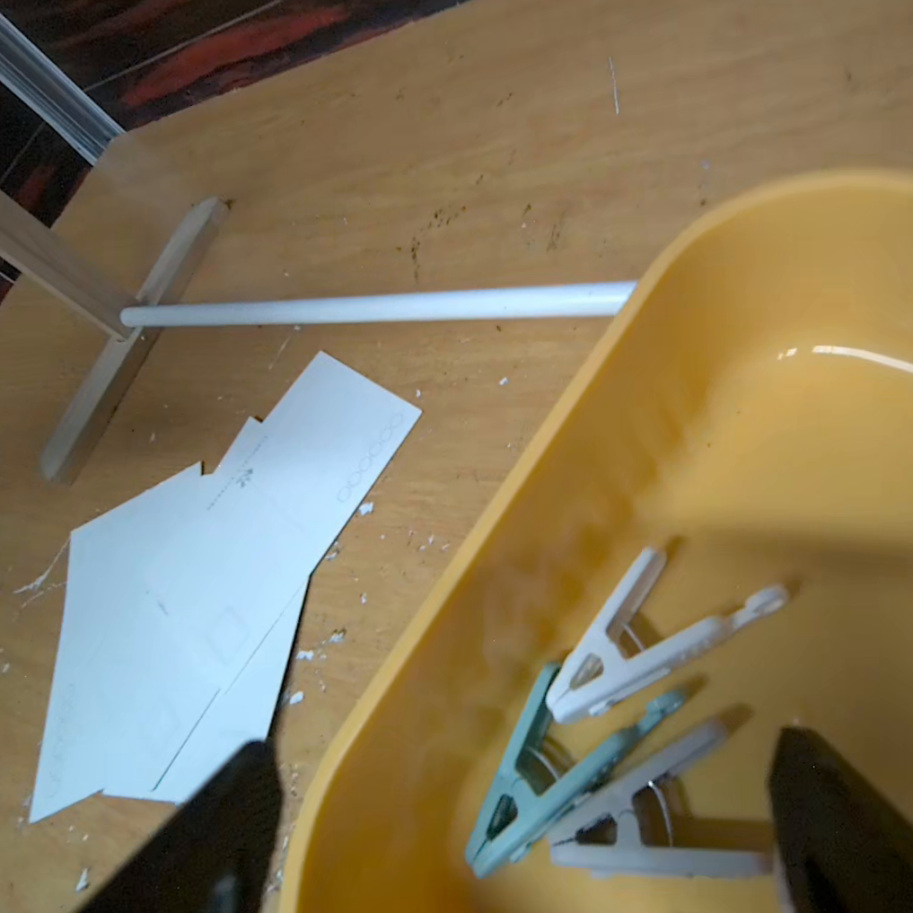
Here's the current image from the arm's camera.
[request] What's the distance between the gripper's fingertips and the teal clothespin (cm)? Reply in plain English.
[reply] It measures 9.6 cm.
